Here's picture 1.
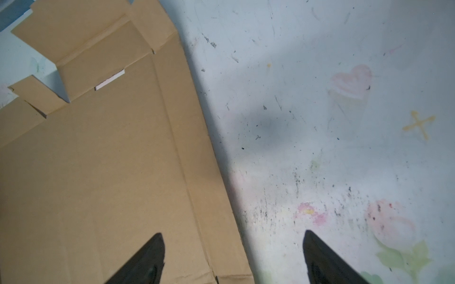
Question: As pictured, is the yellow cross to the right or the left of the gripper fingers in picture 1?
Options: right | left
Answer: right

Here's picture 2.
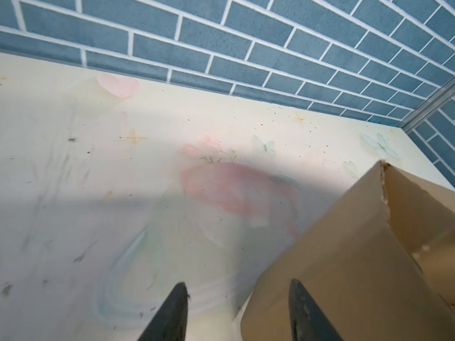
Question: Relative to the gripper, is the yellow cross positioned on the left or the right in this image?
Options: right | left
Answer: left

